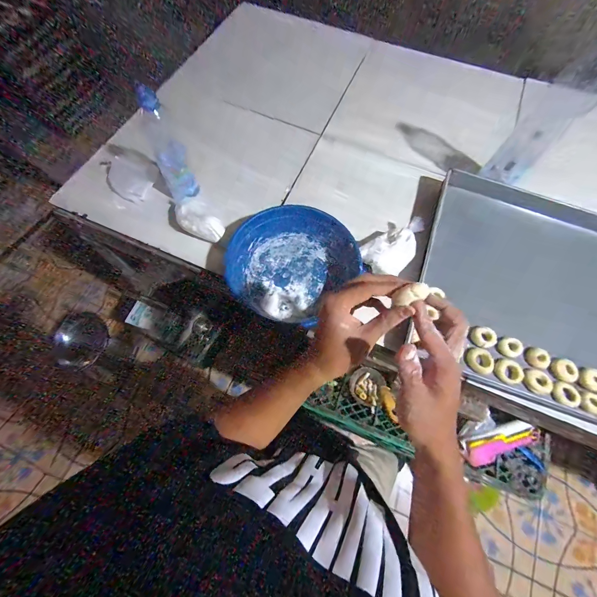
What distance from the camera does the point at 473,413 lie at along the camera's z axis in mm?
681

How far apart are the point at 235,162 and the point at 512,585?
199.3cm

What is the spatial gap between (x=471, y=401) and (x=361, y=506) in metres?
0.501

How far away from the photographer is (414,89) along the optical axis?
2.187ft

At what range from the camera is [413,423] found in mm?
281

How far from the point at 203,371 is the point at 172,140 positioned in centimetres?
46.7

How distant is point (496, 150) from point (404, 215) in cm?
23.6

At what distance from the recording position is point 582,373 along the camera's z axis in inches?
22.22

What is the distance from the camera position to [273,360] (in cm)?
47.6

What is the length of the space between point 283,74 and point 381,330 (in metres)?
0.592

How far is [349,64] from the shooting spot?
2.046 feet

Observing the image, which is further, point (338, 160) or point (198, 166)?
point (338, 160)

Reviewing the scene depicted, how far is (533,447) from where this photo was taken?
2.220ft

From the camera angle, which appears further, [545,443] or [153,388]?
[545,443]

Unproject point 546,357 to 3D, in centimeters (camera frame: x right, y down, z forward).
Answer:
(49.6, 11.8, 56.7)

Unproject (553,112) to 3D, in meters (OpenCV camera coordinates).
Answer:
(0.510, -0.372, 0.567)

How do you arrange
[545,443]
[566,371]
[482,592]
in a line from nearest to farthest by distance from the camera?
[482,592]
[566,371]
[545,443]

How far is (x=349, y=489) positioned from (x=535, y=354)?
498 mm

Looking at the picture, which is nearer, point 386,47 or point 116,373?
point 116,373

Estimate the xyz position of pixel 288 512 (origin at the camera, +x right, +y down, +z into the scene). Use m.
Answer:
(-0.010, 0.201, 0.266)

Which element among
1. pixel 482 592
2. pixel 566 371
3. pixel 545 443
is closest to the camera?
pixel 482 592

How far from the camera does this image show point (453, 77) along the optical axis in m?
0.624

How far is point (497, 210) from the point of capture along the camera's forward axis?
2.326 feet
